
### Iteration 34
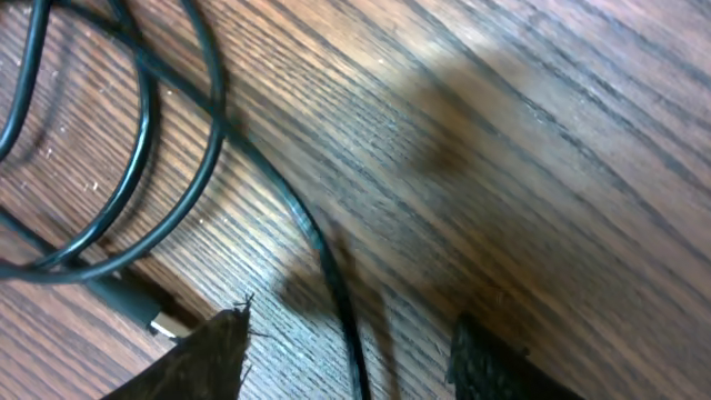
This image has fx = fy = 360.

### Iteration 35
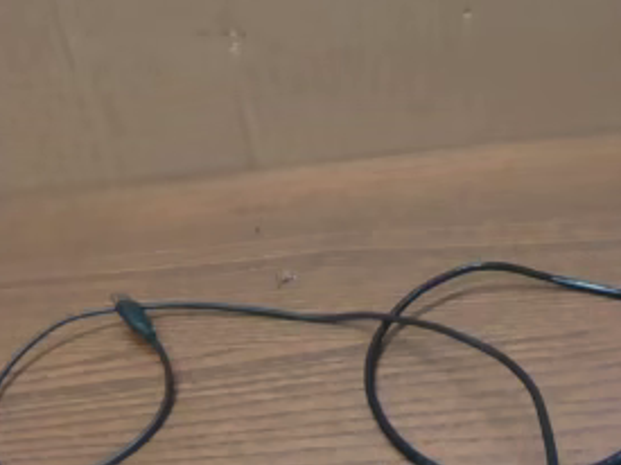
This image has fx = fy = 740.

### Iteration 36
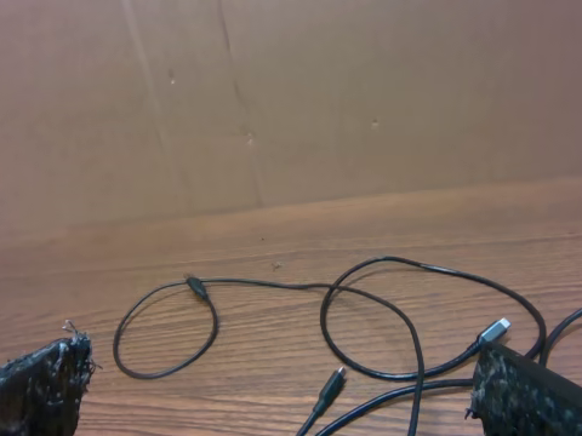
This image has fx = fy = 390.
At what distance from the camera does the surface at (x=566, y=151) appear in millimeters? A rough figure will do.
553 mm from the camera.
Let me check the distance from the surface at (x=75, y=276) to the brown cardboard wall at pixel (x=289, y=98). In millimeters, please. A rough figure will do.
~402 mm
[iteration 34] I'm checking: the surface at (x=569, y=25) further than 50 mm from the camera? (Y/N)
Y.
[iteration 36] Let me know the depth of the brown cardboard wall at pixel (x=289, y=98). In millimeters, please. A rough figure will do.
Depth: 581 mm.
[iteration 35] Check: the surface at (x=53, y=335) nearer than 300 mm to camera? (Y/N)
N.
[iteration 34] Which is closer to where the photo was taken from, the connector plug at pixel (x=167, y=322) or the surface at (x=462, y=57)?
The surface at (x=462, y=57) is nearer.
